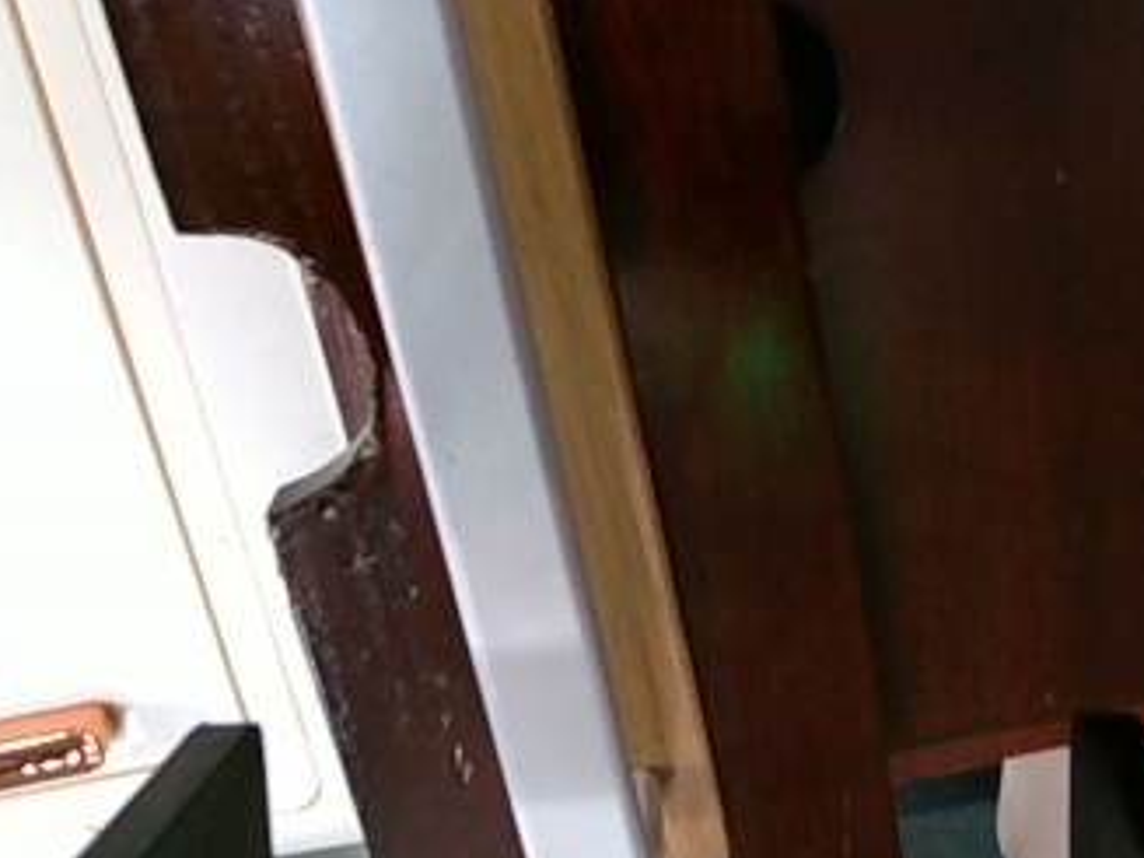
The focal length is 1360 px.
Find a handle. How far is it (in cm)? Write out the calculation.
Location: (439, 239)
Edge pixels: (344, 179), (574, 117)
Size in pixels = sqrt((574 - 344)^2 + (179 - 117)^2) = 238 px
True size: about 2.6 cm
Depth = focal length * true size / size in pixels = 1360 * 2.6 / 238 = 14.9 cm
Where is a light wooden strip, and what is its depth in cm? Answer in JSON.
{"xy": [596, 471], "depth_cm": 16.4}
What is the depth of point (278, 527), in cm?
18.6
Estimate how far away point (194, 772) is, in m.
0.132
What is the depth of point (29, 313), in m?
0.281
